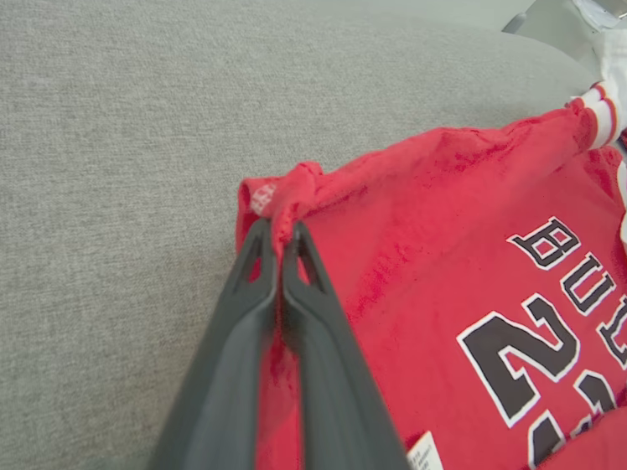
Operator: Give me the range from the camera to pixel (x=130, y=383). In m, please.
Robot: 0.130 m
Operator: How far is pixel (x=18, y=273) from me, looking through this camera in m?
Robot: 0.127 m
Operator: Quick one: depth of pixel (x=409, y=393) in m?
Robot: 0.177 m
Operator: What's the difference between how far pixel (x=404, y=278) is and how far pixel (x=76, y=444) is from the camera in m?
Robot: 0.086 m
